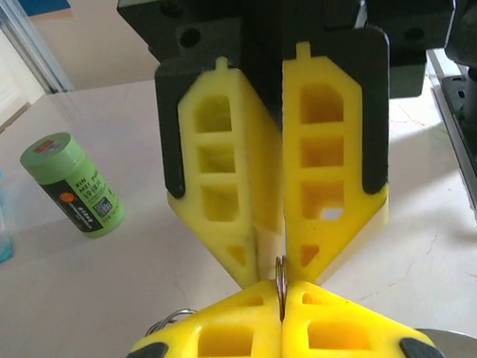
> If you measured the green cylinder with a tape, what would you get along its longest side?
11.5 cm
> Depth reading at the green cylinder?
33.7 cm
> Tell me the width of the green cylinder in the real world.
4.9 cm
